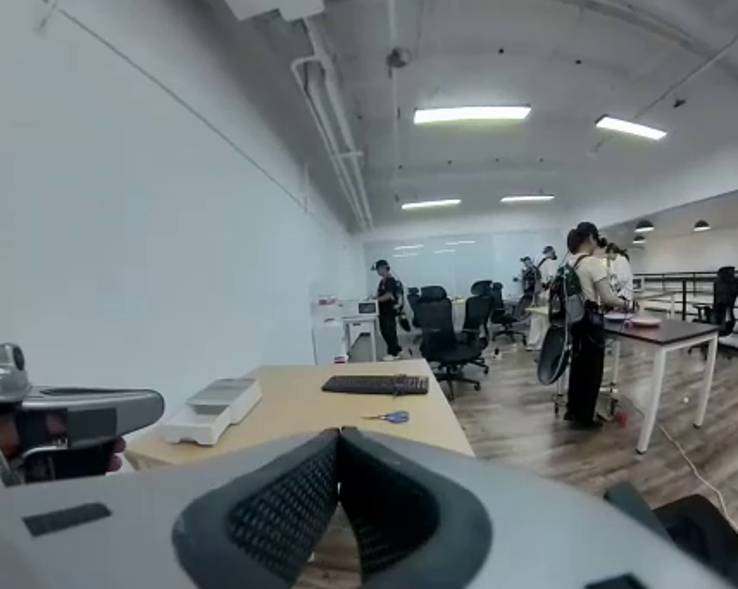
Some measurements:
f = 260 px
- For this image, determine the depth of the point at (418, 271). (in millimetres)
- The point at (418, 271) has a depth from the camera of 4803mm.
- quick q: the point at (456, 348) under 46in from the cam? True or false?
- false
